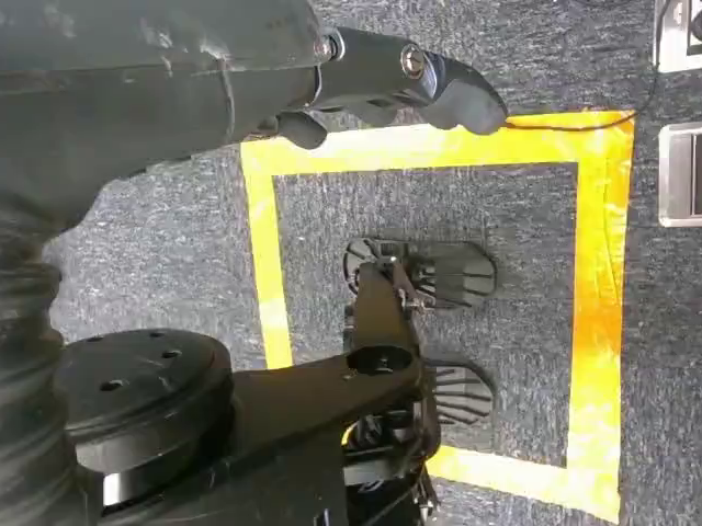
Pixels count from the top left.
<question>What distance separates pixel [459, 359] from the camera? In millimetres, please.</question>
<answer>653 mm.</answer>
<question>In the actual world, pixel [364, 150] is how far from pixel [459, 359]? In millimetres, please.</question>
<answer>325 mm.</answer>
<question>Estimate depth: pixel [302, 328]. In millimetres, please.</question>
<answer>787 mm.</answer>
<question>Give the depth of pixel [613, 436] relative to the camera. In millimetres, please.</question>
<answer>570 mm.</answer>
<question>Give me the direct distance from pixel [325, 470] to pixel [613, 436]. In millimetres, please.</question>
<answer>489 mm.</answer>
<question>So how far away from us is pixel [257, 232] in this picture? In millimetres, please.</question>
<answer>796 mm.</answer>
